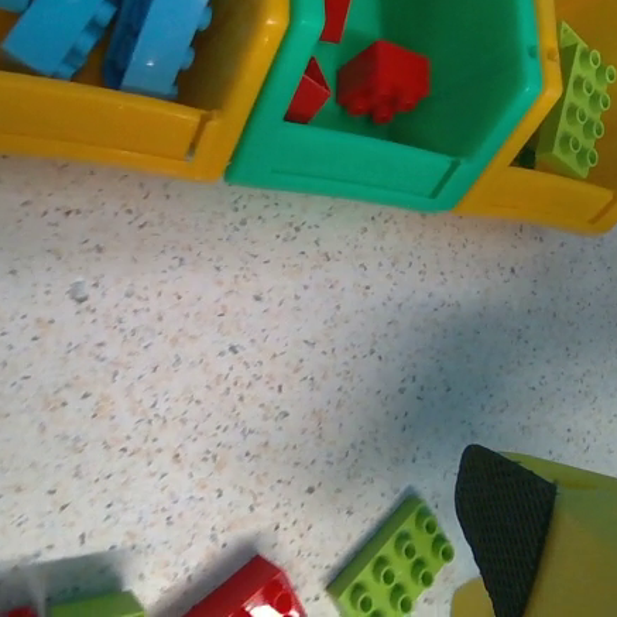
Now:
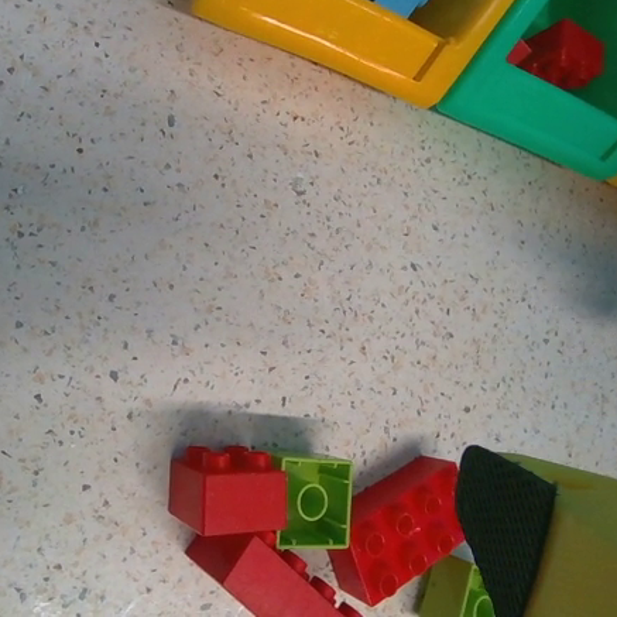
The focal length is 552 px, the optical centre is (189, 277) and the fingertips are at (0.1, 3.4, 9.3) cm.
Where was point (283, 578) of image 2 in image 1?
out of view
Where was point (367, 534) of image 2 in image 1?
out of view
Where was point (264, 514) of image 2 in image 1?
out of view
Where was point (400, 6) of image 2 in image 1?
[160, 73]
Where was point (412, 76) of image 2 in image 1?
[183, 155]
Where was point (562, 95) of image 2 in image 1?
[364, 141]
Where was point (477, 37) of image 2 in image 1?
[243, 105]
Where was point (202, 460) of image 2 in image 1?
out of view
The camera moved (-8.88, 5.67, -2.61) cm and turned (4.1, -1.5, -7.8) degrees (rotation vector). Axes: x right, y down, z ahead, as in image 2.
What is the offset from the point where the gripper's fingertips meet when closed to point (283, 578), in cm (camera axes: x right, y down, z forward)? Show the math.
In image 1: out of view, so can't triangulate
Estimated depth ≈ 18.4 cm
Right of the camera ≈ 3.2 cm
Down from the camera ≈ 10.2 cm
From the fingertips = (right, down, depth) - fingertips = (3.2, 10.2, 18.4) - (0.1, 3.4, 9.3) = (3.1, 6.8, 9.1) cm
Between the fingers? no
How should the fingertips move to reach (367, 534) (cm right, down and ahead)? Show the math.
In image 1: out of view, so can't triangulate
Estimated depth ≈ 21.3 cm
Right of the camera ≈ 7.0 cm
Down from the camera ≈ 10.0 cm
From the fingertips = (right, down, depth) - fingertips = (7.0, 10.0, 21.3) - (0.1, 3.4, 9.3) = (6.9, 6.6, 12.0) cm
Between the fingers? no
